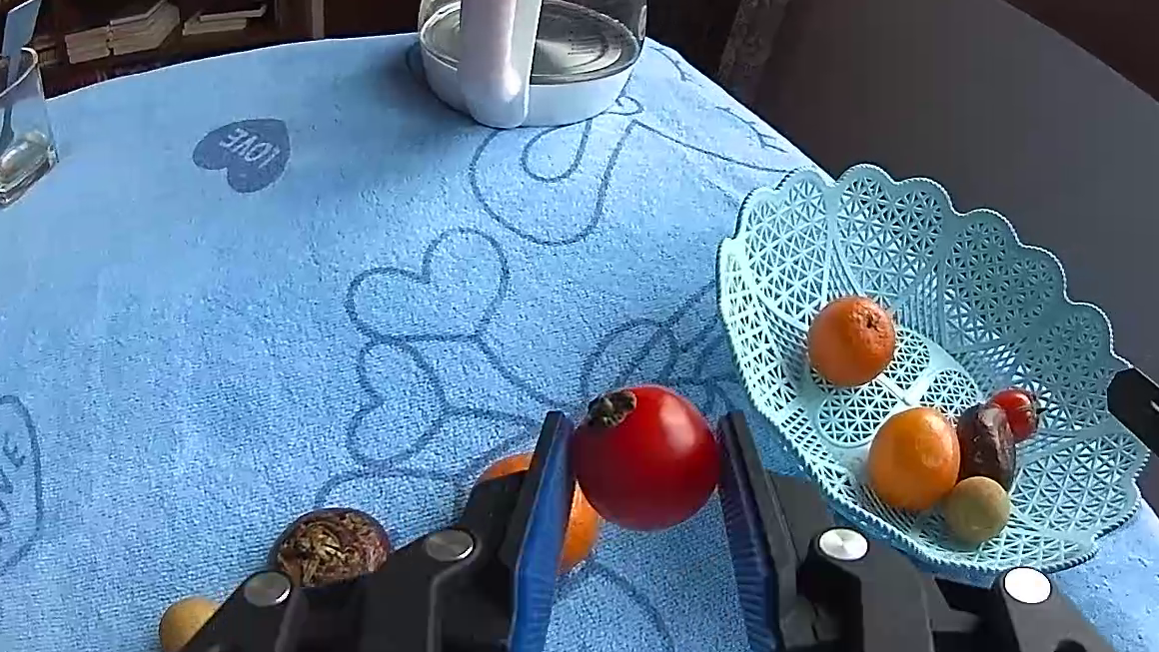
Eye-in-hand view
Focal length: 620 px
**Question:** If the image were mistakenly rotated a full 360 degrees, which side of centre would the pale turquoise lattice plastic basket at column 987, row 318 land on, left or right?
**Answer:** right

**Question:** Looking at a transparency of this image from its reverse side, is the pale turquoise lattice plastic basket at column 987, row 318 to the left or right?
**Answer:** left

